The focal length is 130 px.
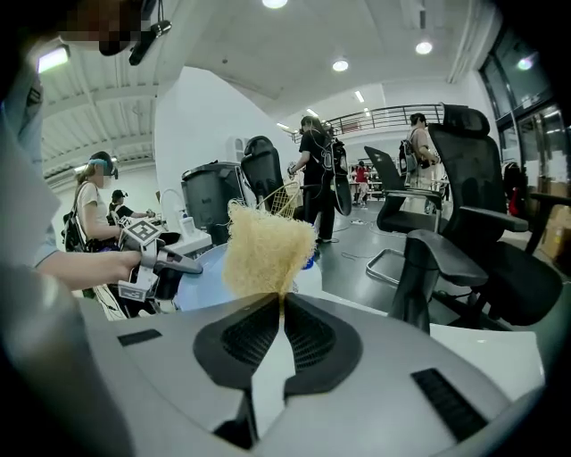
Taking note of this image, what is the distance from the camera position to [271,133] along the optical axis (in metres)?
3.135

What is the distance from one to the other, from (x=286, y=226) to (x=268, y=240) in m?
0.019

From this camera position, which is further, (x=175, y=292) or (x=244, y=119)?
(x=244, y=119)

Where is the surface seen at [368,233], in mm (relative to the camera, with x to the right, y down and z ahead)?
(1189, 91, 1709)

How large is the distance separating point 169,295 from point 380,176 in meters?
1.140

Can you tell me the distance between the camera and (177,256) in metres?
0.248

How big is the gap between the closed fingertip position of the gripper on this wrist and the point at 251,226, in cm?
5.8

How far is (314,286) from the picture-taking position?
0.545 ft

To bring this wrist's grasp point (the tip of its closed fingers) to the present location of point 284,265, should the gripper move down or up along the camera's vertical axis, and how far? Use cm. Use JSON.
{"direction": "up", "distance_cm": 2.1}

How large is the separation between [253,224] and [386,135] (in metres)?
5.819

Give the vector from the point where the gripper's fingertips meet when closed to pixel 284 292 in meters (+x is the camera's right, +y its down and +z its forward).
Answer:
(0.007, 0.002, 0.000)

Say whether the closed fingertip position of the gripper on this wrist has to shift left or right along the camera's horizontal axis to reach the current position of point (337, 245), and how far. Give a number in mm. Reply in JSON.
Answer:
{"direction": "right", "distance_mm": 640}

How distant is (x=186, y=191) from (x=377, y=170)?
5.752 feet

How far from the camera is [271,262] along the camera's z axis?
0.108m

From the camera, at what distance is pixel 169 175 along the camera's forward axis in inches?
48.16

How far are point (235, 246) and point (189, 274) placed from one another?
248mm

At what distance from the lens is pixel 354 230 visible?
1.881 meters

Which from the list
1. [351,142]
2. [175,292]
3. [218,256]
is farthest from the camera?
[351,142]

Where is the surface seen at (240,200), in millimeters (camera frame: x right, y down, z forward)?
(-454, -276, 1349)

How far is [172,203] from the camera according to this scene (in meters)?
1.211

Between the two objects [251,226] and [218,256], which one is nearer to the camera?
[251,226]

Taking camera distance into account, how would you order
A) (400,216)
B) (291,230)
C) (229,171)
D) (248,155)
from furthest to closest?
(229,171) > (248,155) > (400,216) > (291,230)

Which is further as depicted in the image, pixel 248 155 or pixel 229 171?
pixel 229 171

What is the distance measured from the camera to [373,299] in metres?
0.710

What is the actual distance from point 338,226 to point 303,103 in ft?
18.687

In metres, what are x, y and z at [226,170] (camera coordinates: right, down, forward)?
(-0.558, -0.548, 1.183)

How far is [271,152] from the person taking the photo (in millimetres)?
918
